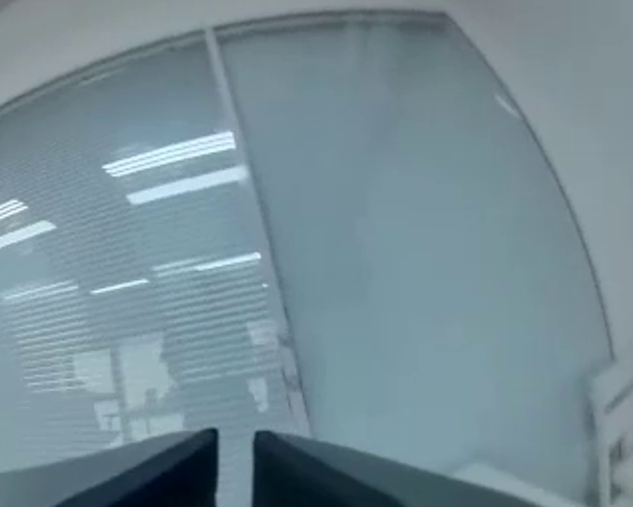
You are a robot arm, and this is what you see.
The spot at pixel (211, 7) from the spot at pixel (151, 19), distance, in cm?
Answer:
about 27.6 cm
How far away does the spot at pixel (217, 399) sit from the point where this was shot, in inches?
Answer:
about 26.5 in
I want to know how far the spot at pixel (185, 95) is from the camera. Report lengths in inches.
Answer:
about 37.0 in
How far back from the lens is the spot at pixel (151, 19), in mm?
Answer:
about 1054 mm
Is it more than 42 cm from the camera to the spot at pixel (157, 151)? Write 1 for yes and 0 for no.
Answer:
1
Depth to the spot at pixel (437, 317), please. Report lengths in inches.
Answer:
about 32.9 in
